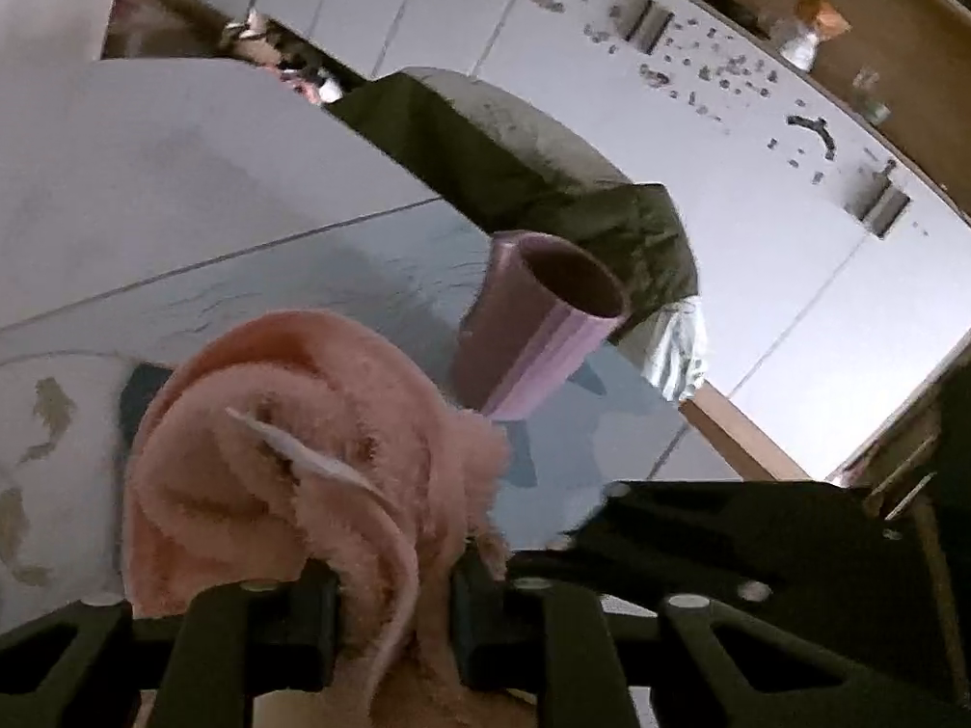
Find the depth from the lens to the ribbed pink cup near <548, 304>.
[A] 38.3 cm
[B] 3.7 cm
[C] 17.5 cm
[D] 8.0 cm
[A]
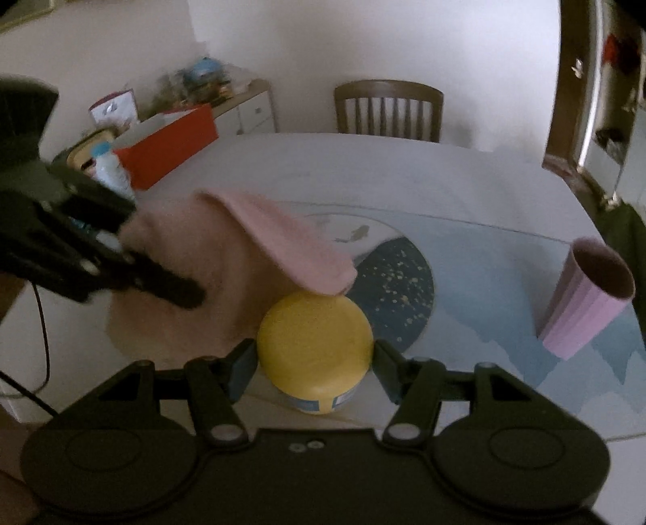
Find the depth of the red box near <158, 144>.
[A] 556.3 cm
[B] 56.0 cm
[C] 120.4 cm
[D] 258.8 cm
[B]
